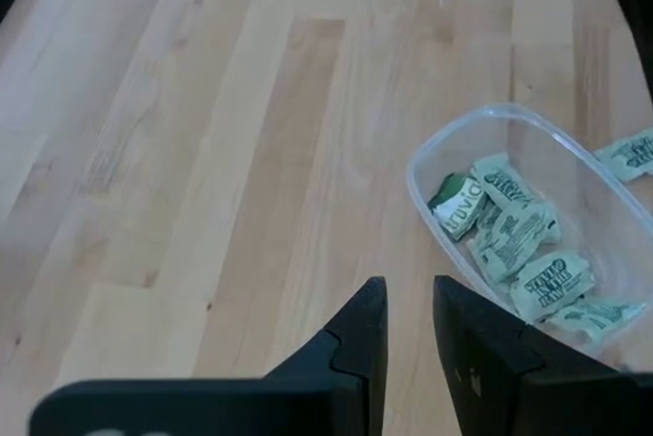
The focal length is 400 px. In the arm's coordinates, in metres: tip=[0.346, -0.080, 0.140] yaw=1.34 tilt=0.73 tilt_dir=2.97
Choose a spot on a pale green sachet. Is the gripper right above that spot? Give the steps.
Pale green sachet: at (648, 152)
Spot straight below the gripper: (399, 339)
Offset right in the picture ~ 0.172 m
Offset up in the picture ~ 0.120 m
Picture right, in the arm's axes = (cos(yaw), sin(yaw)) = (cos(1.34), sin(1.34)) = (0.229, 0.973)
Picture up, in the arm's axes = (-sin(yaw), cos(yaw)) = (-0.973, 0.229)
Move = offset right * picture right + offset up * picture up = 0.172 * (0.229, 0.973) + 0.120 * (-0.973, 0.229) = (-0.077, 0.195) m
New position = tip + move = (0.346, -0.080) + (-0.077, 0.195) = (0.269, 0.115) m
Length of the move = sqrt((-0.077)**2 + 0.195**2) = 0.210 m
Lined up (within 0.02 m)? 0.210 >= 0.02, so no
